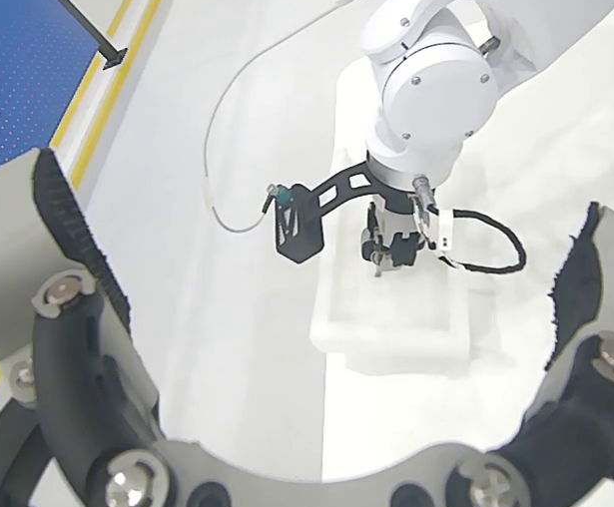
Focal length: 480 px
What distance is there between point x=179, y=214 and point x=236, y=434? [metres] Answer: 0.83 metres.
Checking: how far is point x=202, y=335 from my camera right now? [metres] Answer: 1.46 metres.
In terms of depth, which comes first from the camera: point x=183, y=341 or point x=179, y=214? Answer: Point x=183, y=341.
